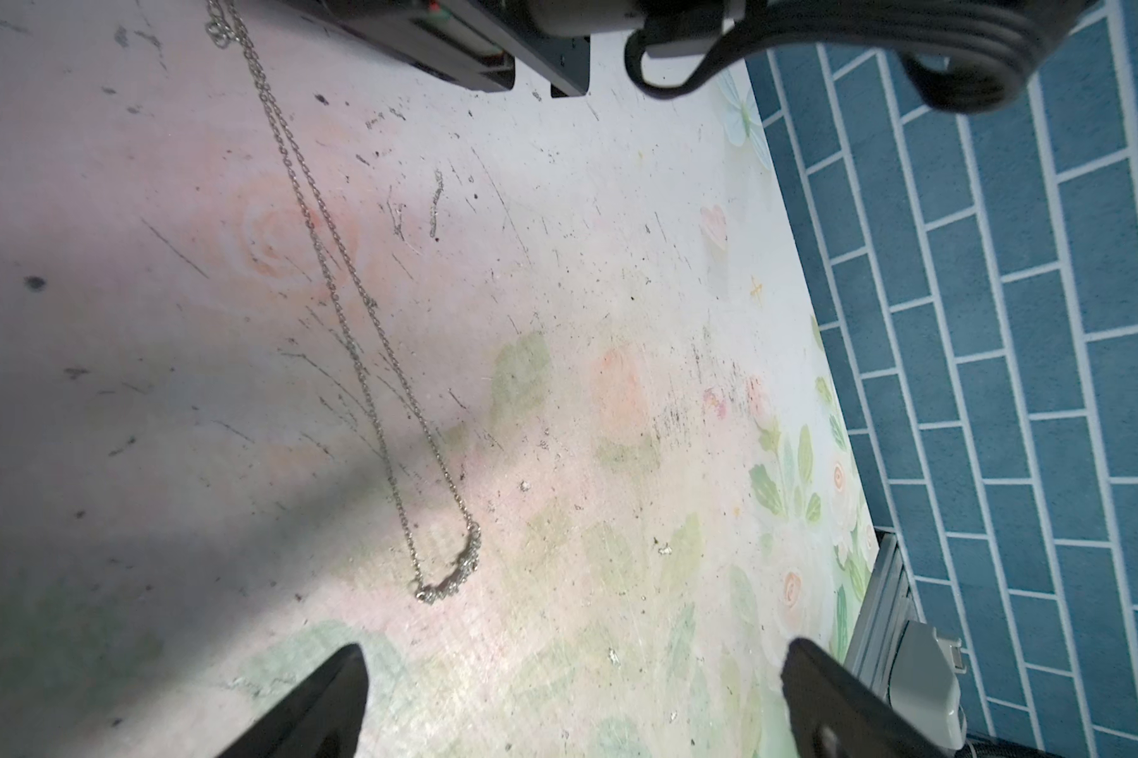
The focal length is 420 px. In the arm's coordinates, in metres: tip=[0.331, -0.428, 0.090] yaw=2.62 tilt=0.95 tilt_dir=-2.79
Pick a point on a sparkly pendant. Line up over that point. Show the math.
Sparkly pendant: at (470, 560)
Spot straight below the gripper: (435, 595)
Error right in the image ≈ 0.013 m
Error up in the image ≈ 0.010 m
Image right, in the arm's axes = (cos(yaw), sin(yaw)) = (cos(2.62), sin(2.62)) = (-0.867, 0.498)
Image up, in the arm's axes = (-sin(yaw), cos(yaw)) = (-0.498, -0.867)
Move = error right × image right + error up × image up = 0.013 × (-0.867, 0.498) + 0.010 × (-0.498, -0.867) = (-0.016, -0.002) m
Target = tip + move = (0.331, -0.428) + (-0.016, -0.002) = (0.315, -0.430) m
Length of the move = √((-0.016)² + (-0.002)²) = 0.016 m
Lined up before the move (within 0.02 m)? 0.016 < 0.02, so yes
